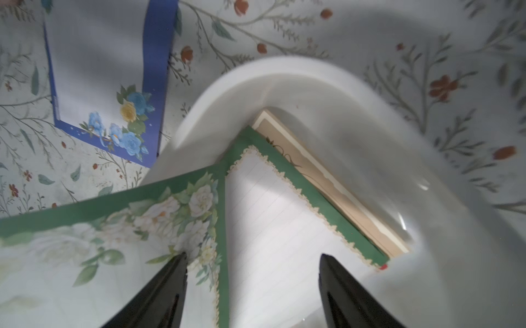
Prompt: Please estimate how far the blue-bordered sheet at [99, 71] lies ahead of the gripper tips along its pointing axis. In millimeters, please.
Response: 125 mm

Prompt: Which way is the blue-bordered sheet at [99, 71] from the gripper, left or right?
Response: Left

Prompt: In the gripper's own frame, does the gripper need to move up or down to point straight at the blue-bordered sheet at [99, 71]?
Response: Up

